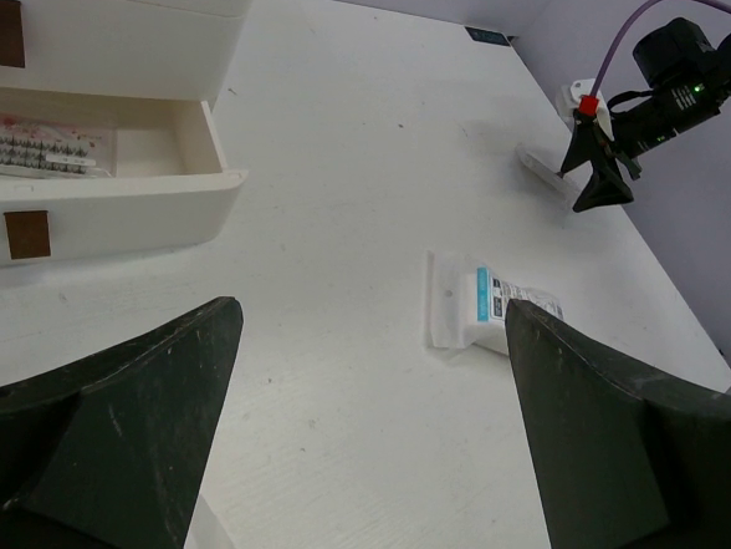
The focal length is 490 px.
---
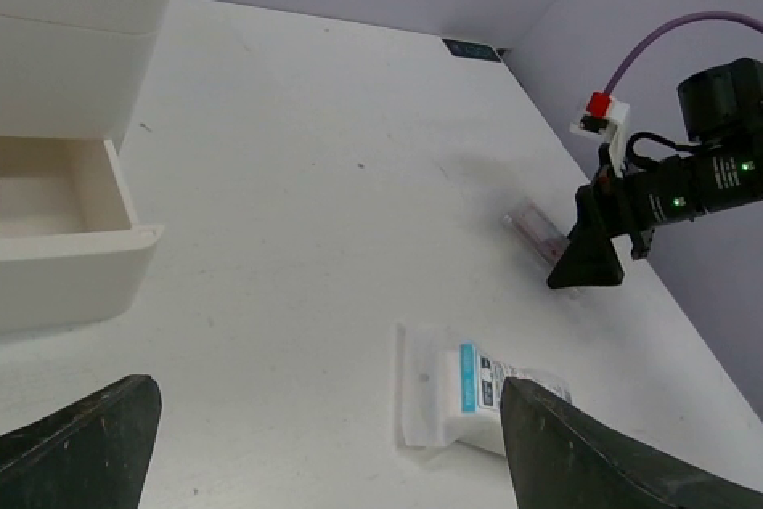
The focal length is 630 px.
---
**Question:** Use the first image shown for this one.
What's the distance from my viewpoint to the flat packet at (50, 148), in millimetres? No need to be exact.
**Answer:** Approximately 350mm.

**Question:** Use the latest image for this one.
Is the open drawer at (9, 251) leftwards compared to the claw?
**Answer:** Yep

